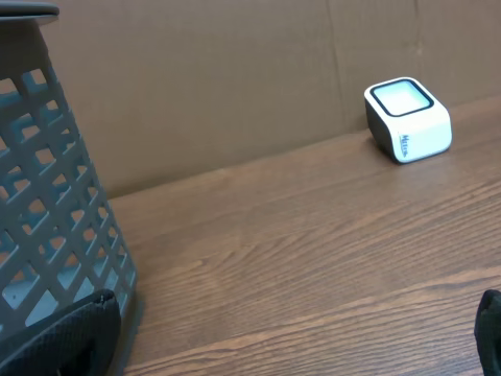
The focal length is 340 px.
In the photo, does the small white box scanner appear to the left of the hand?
Nope.
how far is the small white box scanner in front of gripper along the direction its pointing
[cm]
The gripper's remaining advance to be level with the small white box scanner is 40.6 centimeters.
